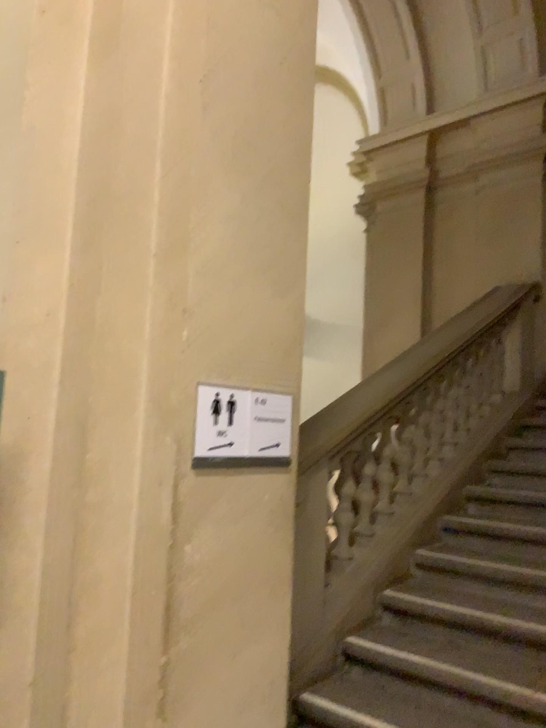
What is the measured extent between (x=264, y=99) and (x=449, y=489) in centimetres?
261

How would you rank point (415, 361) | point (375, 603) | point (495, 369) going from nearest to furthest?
point (375, 603) → point (415, 361) → point (495, 369)

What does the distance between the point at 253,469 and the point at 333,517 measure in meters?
1.22

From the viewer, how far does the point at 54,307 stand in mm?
1775

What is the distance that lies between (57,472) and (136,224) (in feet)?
2.45

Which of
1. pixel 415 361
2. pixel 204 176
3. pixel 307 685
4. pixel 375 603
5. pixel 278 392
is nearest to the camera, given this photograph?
pixel 204 176

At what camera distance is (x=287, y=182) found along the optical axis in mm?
2088

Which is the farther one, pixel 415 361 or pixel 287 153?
pixel 415 361

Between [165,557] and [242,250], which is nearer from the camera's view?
[165,557]

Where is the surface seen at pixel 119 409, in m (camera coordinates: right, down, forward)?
(-0.44, 0.13, 1.73)

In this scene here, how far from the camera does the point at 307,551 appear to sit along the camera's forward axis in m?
2.68

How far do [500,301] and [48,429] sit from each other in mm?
3680

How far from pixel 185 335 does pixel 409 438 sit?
91.3 inches

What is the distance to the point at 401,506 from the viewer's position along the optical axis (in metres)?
3.51

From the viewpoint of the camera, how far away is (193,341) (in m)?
1.74

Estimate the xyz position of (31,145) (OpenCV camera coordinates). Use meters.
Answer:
(-0.70, -0.62, 1.75)

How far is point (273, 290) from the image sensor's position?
6.59ft

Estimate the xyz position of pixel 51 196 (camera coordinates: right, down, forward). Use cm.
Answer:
(-65, -48, 177)

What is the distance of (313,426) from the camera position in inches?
118

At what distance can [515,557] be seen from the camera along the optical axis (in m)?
3.08

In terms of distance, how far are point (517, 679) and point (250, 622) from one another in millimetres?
1246

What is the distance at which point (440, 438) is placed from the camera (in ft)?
13.2
